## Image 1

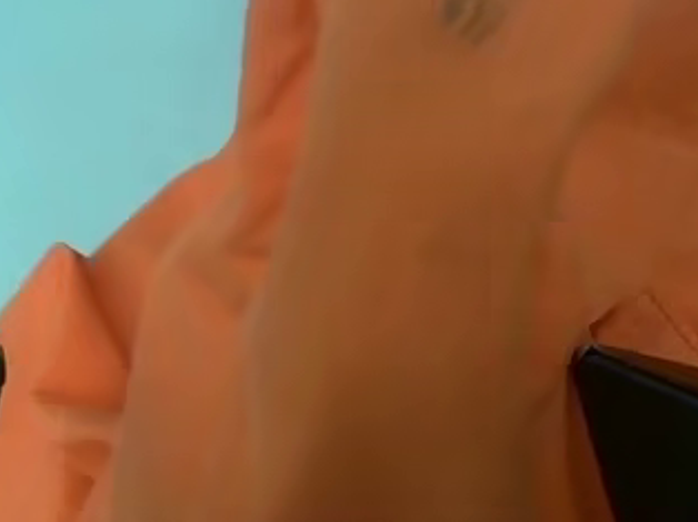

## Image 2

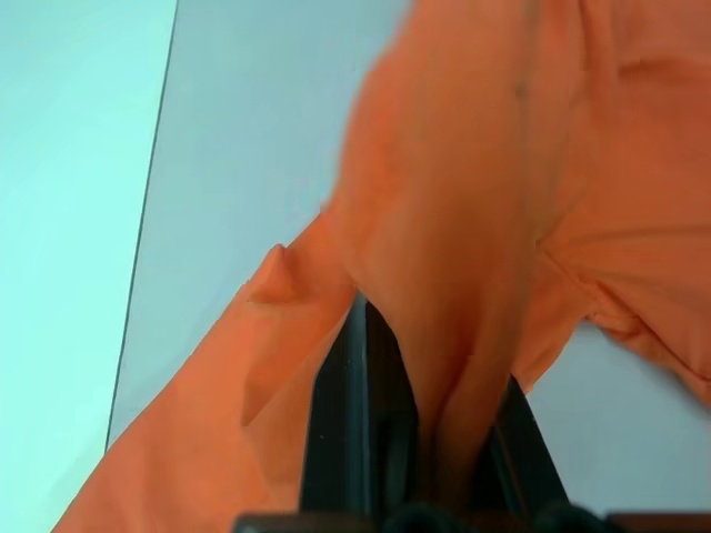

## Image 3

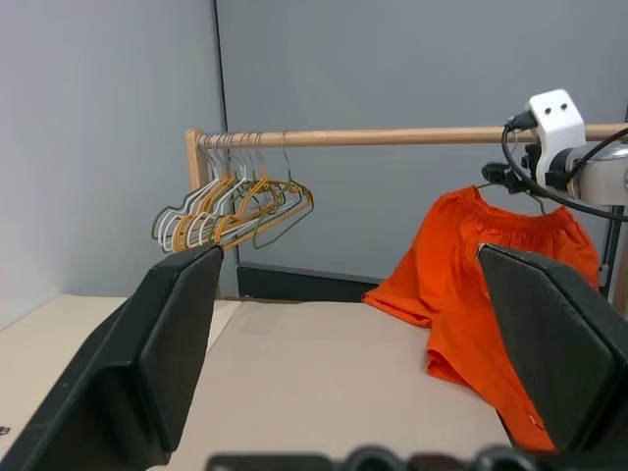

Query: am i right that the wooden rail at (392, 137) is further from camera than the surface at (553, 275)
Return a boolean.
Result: true
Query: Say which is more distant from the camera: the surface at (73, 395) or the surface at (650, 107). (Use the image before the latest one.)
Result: surface at (73, 395)
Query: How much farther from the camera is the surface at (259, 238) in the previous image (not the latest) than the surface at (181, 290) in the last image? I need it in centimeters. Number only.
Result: 15.7
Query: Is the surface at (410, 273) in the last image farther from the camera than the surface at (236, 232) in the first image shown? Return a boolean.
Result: true
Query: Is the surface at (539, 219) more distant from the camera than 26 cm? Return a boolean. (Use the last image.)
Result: true
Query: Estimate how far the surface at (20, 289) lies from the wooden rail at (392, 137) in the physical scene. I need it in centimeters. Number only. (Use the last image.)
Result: 70.0
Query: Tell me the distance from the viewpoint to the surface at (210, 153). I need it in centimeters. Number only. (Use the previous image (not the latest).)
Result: 26.3
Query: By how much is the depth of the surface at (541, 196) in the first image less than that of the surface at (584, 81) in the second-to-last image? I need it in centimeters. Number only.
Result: 7.4
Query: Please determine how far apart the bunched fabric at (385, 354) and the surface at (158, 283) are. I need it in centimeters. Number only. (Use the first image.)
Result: 5.8
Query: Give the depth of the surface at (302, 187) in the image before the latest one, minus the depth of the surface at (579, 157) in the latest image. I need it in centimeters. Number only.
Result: -12.5
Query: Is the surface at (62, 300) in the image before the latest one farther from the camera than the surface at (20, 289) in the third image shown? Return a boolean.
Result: false
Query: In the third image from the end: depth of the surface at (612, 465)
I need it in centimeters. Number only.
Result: 9.8
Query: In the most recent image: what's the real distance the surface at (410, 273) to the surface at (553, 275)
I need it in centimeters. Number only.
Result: 61.9
